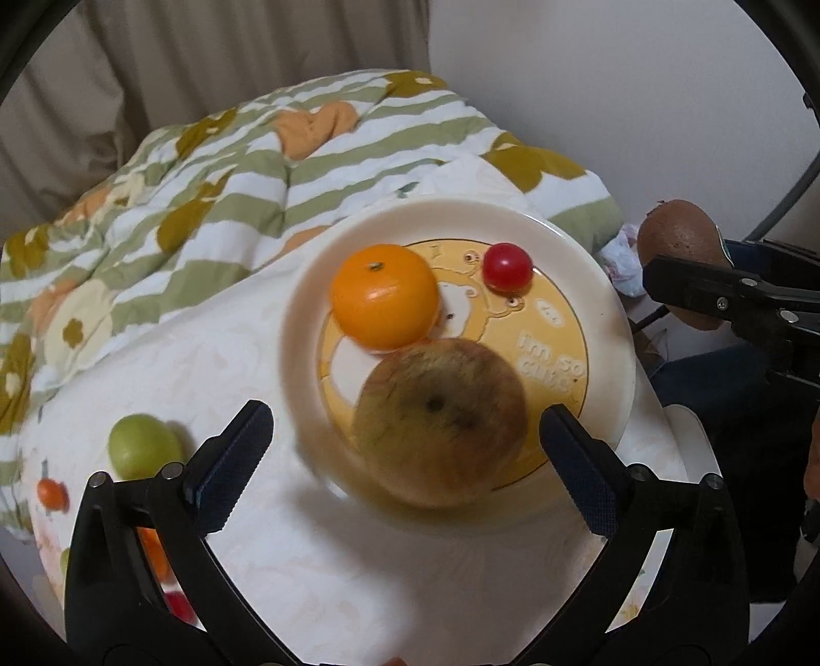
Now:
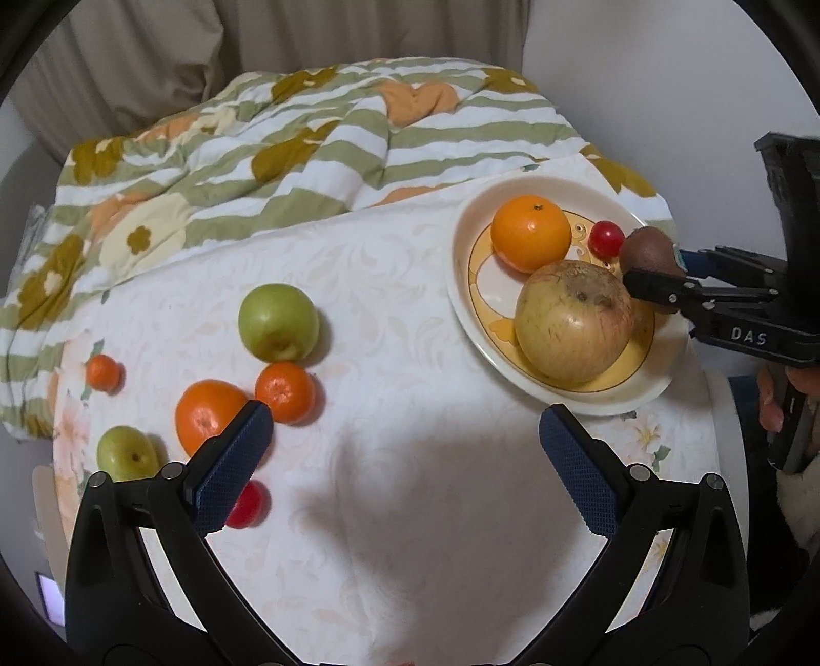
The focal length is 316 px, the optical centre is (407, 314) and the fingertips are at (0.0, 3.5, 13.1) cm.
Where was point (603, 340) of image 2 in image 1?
[460, 481]
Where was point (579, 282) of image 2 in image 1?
[427, 384]
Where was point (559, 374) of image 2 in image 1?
[417, 506]
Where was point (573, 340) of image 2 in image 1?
[414, 481]
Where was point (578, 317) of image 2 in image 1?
[417, 451]
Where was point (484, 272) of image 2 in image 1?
[340, 357]
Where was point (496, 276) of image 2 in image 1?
[354, 359]
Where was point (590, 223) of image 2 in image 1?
[485, 247]
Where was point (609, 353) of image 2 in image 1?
[474, 488]
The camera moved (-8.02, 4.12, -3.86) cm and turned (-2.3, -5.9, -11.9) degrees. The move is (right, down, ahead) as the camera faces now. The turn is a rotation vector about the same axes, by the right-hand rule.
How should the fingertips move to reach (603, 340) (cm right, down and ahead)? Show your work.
Same point in image 1: (460, 481)
Lens distortion: too large to triangulate
Estimated depth ≈ 13.2 cm
Right of the camera ≈ 9.6 cm
Down from the camera ≈ 1.3 cm
Offset = (right, down, depth) - fingertips = (9.6, 1.3, 13.2) - (0.0, 3.5, 13.1) = (9.6, -2.2, 0.1) cm
Between the fingers? no
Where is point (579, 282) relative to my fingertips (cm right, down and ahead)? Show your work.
Same point in image 1: (427, 384)
Lens distortion: too large to triangulate
Estimated depth ≈ 14.9 cm
Right of the camera ≈ 9.1 cm
Down from the camera ≈ -1.7 cm
Offset = (right, down, depth) - fingertips = (9.1, -1.7, 14.9) - (0.0, 3.5, 13.1) = (9.1, -5.2, 1.8) cm
Between the fingers? no
